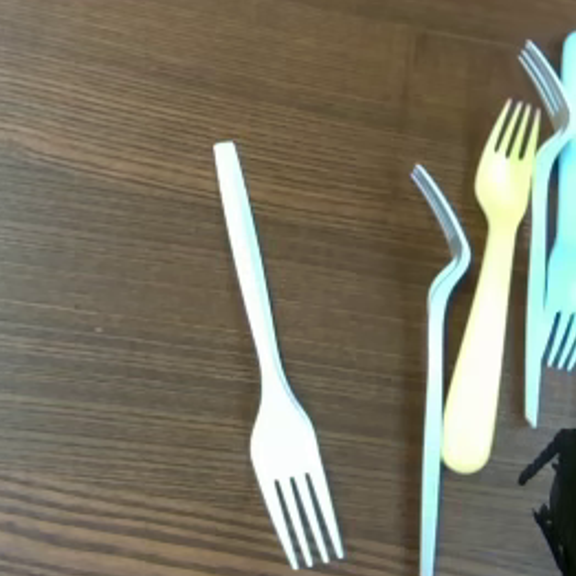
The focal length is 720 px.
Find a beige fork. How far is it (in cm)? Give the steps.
Location: (511, 150)
Endpoints: (460, 471), (515, 101)
Apparent size = sqrt((515 - 460)^2 + (471 - 101)^2) = 374 px
Physical size: about 16.6 cm
Distance from the camera = focal length * physical size / apparent size = 720 * 16.6 / 374 = 32.0 cm
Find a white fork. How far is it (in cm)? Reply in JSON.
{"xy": [286, 458], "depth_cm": 27.8}
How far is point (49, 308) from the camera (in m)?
0.282
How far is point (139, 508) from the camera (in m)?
0.270
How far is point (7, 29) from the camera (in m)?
0.305
